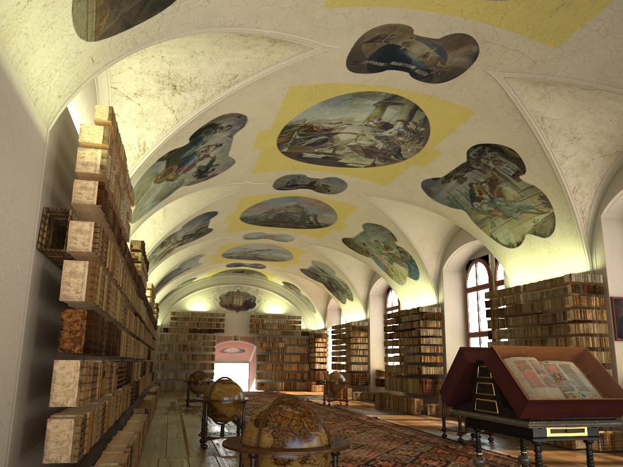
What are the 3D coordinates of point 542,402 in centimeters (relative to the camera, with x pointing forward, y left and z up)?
(538, -231, -158)

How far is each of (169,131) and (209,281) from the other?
2623cm

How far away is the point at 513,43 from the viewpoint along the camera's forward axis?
31.5ft

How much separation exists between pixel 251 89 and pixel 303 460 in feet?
24.4

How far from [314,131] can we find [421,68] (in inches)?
142

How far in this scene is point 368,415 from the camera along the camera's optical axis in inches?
744

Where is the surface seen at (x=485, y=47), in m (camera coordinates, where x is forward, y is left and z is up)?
(9.84, -3.17, 3.59)

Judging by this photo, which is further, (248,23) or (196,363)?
(196,363)

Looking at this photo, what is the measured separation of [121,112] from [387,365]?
52.7ft

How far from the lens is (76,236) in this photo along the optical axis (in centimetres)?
615

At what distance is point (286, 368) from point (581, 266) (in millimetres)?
24454

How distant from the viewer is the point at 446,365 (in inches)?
769

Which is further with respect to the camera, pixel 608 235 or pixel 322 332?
pixel 322 332

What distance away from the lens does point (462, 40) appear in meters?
9.72

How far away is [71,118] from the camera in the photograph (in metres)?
7.44

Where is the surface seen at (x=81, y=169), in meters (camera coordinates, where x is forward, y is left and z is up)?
(6.31, 2.69, 0.87)

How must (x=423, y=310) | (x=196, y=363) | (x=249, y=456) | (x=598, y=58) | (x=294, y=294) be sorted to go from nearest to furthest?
(x=249, y=456) < (x=598, y=58) < (x=423, y=310) < (x=196, y=363) < (x=294, y=294)

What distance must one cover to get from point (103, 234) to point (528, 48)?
7877 millimetres

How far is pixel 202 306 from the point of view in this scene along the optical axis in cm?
3528

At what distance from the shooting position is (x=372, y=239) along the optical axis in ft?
70.8

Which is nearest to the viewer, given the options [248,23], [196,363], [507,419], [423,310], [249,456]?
[249,456]

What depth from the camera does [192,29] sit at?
740 cm

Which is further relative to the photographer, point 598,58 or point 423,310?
point 423,310
